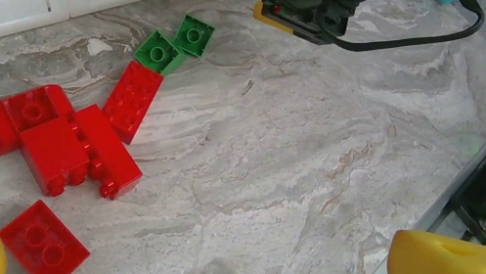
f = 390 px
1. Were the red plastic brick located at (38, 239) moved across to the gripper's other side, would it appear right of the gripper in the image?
Yes
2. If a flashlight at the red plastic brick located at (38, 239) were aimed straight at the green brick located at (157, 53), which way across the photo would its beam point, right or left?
Right
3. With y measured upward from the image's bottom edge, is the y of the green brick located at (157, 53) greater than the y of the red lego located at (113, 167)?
Yes
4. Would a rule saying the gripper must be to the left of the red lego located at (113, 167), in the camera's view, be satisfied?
No
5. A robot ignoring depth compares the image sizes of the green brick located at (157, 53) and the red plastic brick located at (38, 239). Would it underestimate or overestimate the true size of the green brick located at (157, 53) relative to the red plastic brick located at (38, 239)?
Underestimate
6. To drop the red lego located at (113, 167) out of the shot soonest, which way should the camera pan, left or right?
Right
